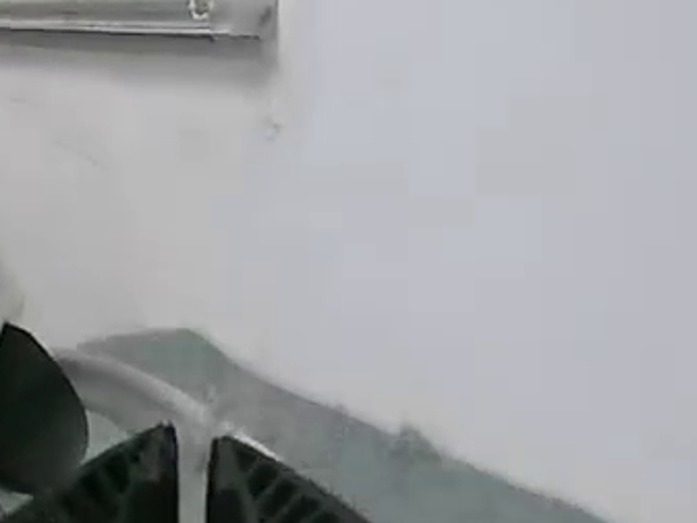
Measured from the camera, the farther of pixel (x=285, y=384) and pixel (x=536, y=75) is pixel (x=285, y=384).
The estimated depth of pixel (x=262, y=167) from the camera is 64.1 cm.
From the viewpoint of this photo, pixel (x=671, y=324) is 47.5 cm away.
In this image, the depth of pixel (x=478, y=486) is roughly 52.2 cm.
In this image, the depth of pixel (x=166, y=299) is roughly 74.1 cm.
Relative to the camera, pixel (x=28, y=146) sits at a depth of 83.8 cm.
